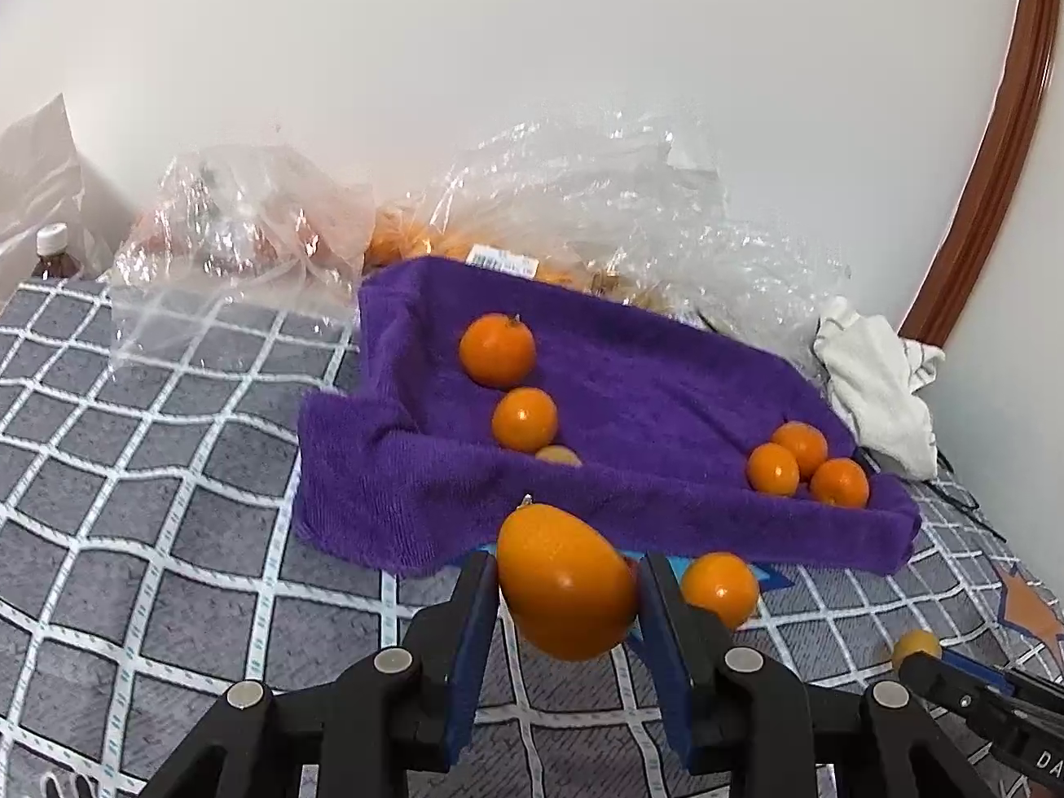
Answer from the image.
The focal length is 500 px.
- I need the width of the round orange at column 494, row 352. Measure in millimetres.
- Probably around 42 mm.
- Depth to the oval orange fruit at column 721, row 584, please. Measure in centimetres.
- Looks like 18.9 cm.
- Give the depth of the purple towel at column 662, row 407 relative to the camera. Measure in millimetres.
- Looks like 334 mm.
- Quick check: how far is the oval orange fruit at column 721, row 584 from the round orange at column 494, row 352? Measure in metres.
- Close to 0.163 m.
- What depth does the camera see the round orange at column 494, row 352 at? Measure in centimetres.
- Around 26.4 cm.
